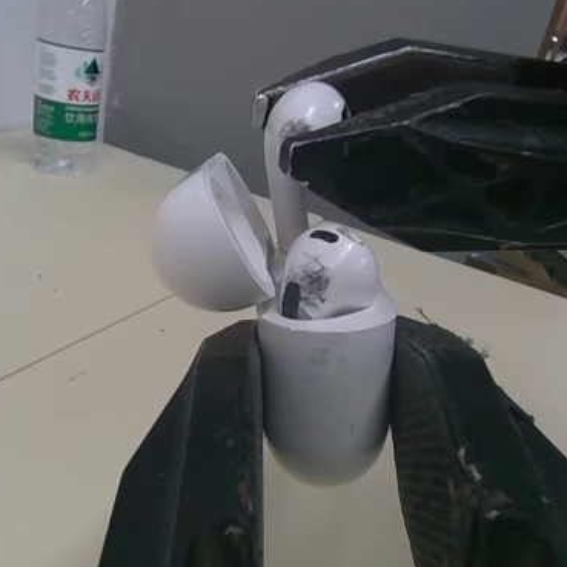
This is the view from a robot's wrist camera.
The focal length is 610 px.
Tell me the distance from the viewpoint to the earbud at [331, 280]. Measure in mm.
Somewhere near 80 mm.

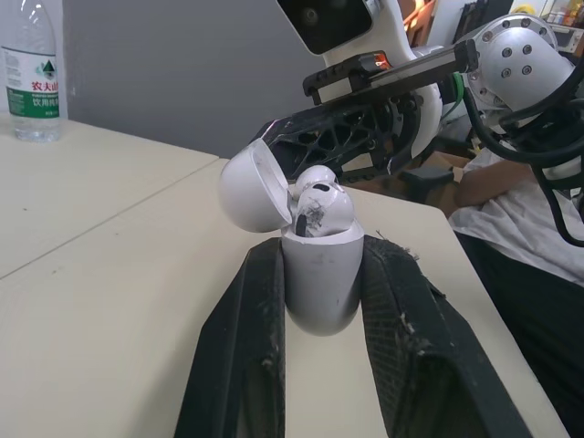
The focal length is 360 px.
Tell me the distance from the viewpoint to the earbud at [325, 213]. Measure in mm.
Somewhere near 81 mm.

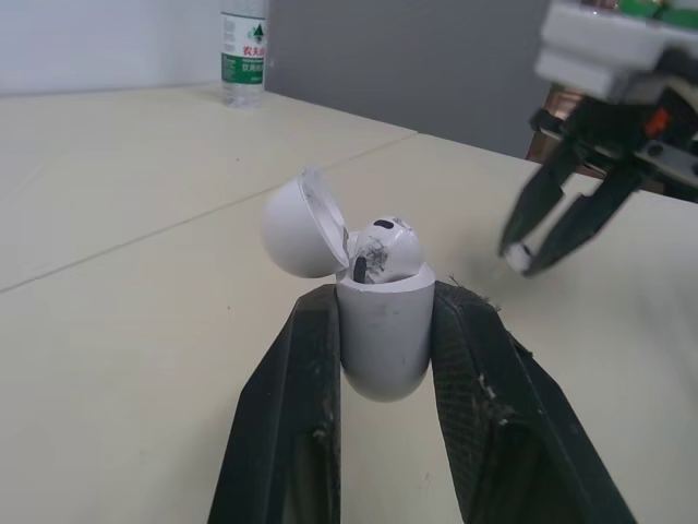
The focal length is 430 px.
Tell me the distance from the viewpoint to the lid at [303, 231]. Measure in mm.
Somewhere near 81 mm.

